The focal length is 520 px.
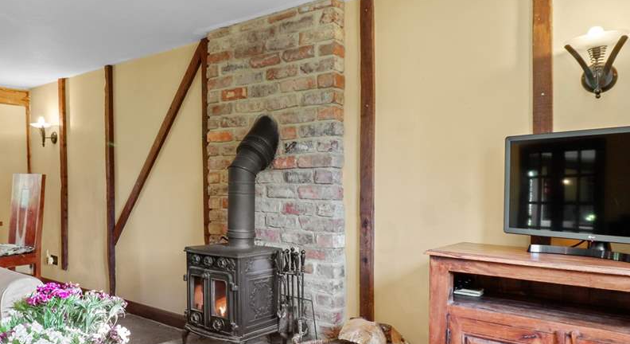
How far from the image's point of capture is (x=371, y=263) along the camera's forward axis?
2.99m

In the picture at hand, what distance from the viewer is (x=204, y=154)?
12.4 ft

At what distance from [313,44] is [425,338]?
1762 mm

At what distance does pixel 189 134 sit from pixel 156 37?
751 millimetres

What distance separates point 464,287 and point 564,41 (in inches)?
47.0

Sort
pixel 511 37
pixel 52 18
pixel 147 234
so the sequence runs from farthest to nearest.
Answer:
1. pixel 147 234
2. pixel 52 18
3. pixel 511 37

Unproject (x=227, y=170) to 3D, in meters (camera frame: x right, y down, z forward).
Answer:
(-0.58, -0.01, 3.40)

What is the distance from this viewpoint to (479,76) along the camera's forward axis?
8.92ft

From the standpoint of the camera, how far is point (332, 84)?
10.00ft

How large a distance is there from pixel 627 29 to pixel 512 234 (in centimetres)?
97

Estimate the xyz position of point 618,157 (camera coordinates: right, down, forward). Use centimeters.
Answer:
(115, -5, 215)

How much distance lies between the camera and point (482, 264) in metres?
2.14

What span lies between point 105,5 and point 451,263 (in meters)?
2.48

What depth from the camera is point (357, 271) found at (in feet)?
9.98

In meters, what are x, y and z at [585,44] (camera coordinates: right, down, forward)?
(1.11, -0.52, 2.34)

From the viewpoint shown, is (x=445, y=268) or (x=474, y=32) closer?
(x=445, y=268)

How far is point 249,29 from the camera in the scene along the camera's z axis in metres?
3.44

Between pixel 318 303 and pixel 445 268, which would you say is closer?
pixel 445 268

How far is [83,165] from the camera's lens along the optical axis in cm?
492

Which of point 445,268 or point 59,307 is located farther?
point 445,268

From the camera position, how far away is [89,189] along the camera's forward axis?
191 inches

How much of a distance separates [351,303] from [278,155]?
99 cm

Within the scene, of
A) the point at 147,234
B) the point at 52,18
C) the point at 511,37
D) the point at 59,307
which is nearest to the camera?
the point at 59,307
